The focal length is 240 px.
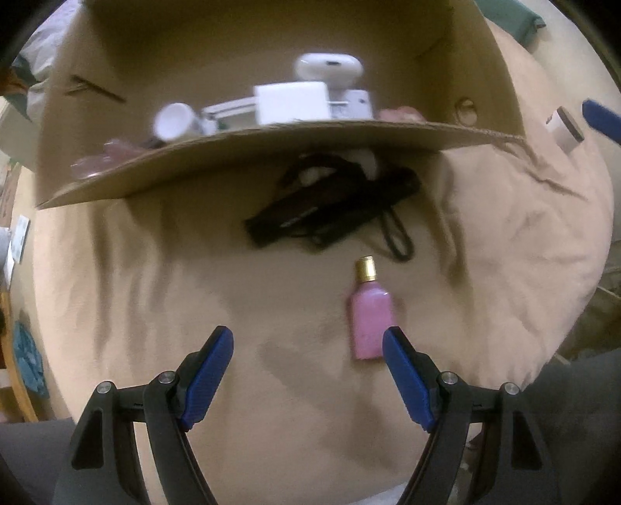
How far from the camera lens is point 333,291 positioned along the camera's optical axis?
0.140m

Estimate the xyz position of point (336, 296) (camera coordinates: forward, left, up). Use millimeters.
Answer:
(139, -17, -19)

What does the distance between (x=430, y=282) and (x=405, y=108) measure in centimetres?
13.8

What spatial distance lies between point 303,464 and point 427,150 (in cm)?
24.7

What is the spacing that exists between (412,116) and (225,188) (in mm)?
150

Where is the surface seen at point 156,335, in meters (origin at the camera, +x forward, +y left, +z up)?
(0.129, 0.099, -0.047)

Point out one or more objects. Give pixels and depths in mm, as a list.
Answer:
- gold cap (366, 269): 141 mm
- strap (405, 249): 146 mm

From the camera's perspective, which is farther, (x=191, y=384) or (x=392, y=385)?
(x=392, y=385)

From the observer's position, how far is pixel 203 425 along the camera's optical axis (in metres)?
0.120

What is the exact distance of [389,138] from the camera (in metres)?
0.110

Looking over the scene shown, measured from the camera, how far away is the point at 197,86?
13.9 centimetres

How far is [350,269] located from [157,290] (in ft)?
0.411

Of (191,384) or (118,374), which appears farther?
(118,374)

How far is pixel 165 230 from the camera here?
14.1 cm

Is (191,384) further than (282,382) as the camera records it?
No

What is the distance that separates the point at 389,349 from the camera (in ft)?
0.324

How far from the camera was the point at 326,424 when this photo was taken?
0.124 meters

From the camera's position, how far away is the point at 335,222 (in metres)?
0.142
